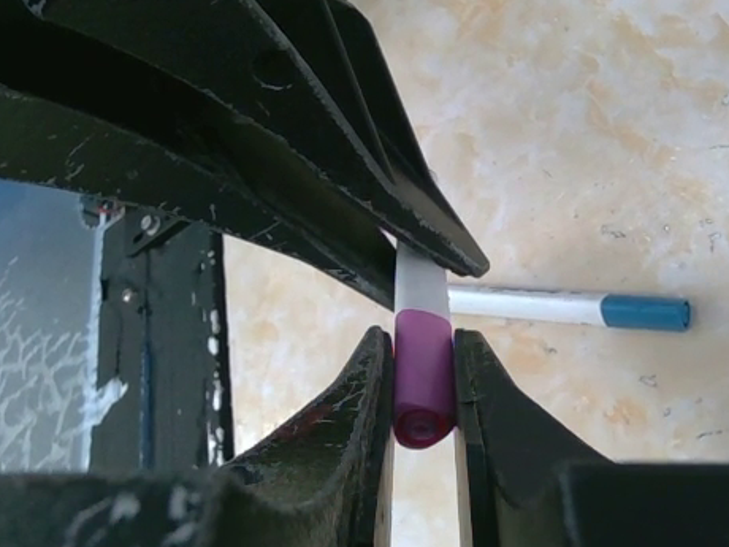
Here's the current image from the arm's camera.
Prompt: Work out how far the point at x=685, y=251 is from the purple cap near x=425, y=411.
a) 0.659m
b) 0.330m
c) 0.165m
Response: c) 0.165m

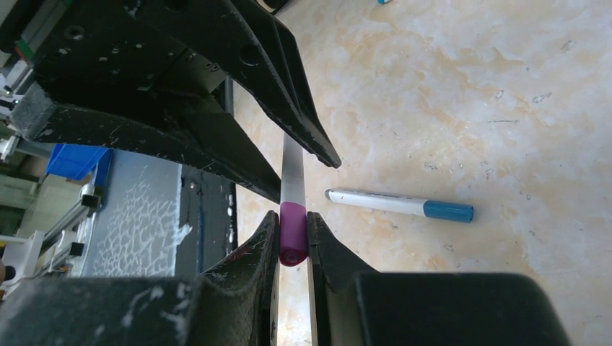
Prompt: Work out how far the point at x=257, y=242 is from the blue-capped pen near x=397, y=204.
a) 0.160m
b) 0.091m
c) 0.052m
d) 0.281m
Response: a) 0.160m

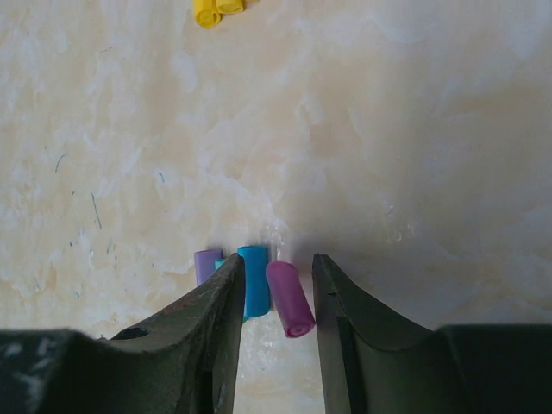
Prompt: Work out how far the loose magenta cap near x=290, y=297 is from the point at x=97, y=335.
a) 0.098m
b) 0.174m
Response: b) 0.174m

